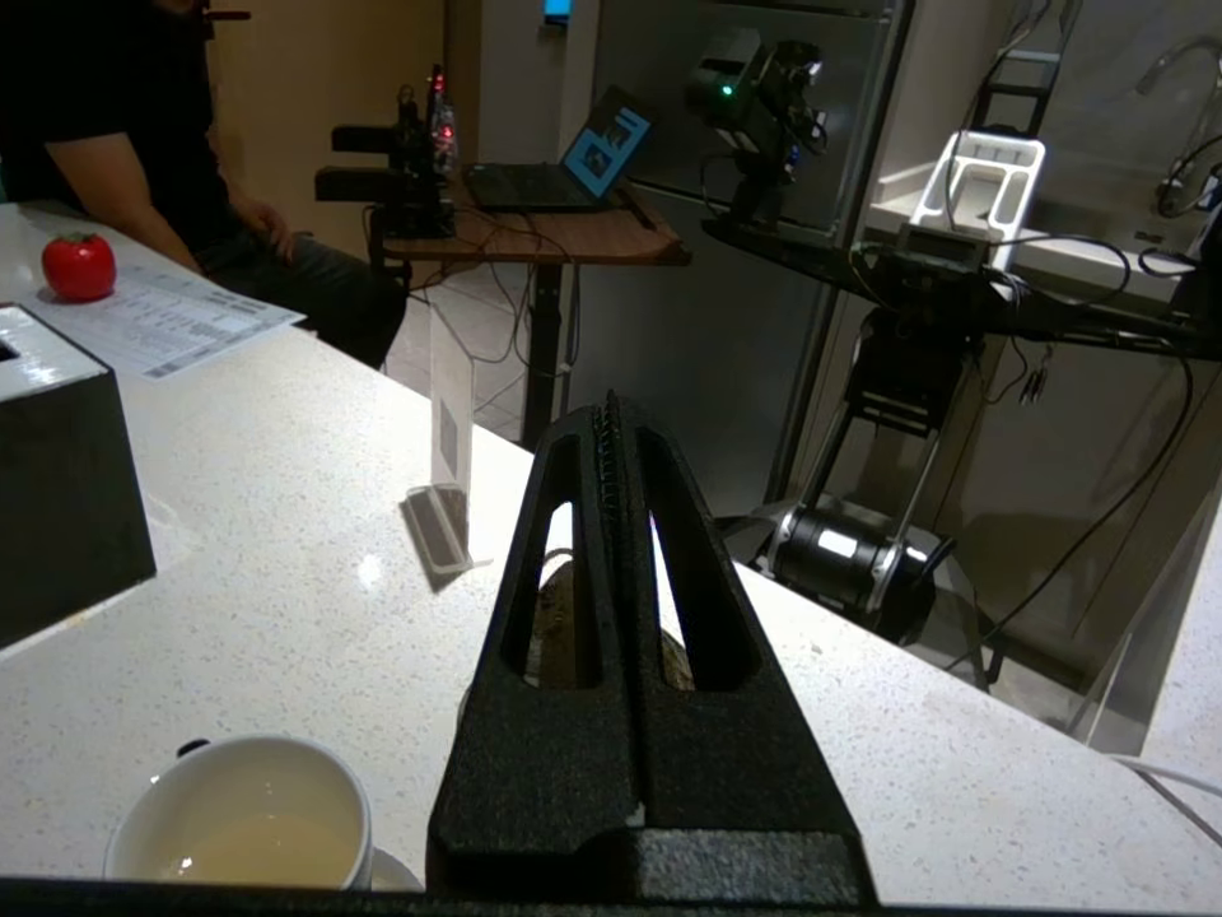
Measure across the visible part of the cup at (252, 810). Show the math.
Physical span ≈ 8.8 cm
Opposite edges: (134, 806), (370, 815)
Span in the image = √((370 − 134)² + (815 − 806)²) = 236 px
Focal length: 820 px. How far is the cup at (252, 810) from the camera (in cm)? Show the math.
Depth = focal length × physical span / span in the image = 820 × 8.8 / 236 = 30.6 cm
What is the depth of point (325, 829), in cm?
30.5
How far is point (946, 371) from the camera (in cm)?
114.3
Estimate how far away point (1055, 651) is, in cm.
148.0
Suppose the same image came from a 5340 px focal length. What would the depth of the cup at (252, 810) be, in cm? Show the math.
Depth = focal length × physical span / span in the image = 5340 × 8.8 / 236 = 199.1 cm
